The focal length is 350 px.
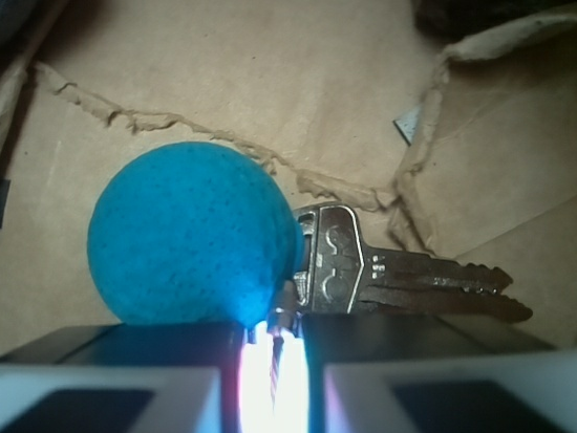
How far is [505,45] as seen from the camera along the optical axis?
72mm

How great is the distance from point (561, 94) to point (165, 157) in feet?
0.315

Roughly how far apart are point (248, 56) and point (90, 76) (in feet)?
0.140

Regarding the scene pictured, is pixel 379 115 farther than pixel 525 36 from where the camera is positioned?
Yes

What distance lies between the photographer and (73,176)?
86mm

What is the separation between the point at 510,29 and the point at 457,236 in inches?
1.83

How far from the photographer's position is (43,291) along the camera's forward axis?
0.084 meters

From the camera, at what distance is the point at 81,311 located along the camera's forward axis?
8.4 centimetres

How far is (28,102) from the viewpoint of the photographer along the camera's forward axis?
0.278 ft

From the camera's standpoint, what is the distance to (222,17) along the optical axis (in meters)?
0.090

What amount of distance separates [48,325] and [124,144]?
5.2 centimetres

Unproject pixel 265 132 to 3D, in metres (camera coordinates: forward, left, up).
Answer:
(0.089, 0.006, 0.022)

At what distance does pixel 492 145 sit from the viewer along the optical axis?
87 mm

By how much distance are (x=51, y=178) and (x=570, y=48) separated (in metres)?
0.138

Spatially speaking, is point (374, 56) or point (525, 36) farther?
point (374, 56)

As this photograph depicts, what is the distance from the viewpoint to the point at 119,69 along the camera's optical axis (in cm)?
8.8

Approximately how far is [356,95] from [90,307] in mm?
88

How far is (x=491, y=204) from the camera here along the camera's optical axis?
8.6cm

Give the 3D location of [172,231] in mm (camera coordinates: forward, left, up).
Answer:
(57, 19, -2)

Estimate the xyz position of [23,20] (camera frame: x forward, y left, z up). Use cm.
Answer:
(7.3, 6.3, 4.8)
